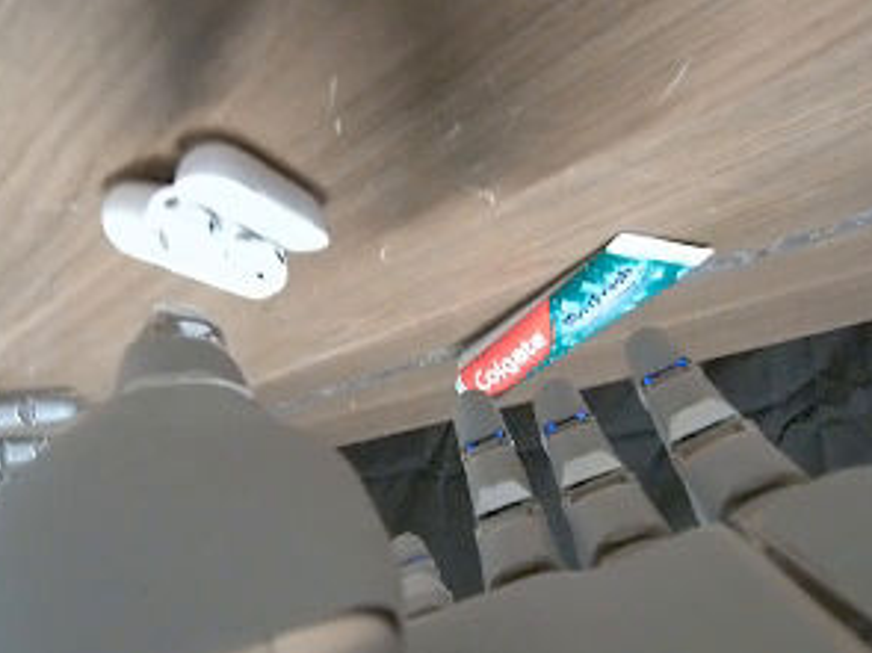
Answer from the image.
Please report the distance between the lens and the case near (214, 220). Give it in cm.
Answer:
20.4 centimeters
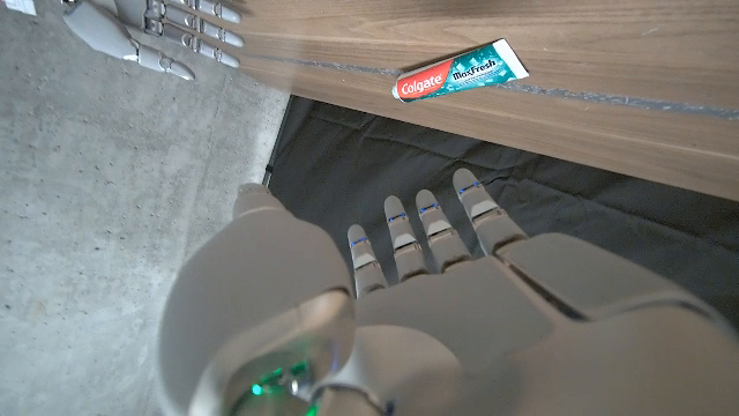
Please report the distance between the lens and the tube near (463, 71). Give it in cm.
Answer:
28.5 centimeters
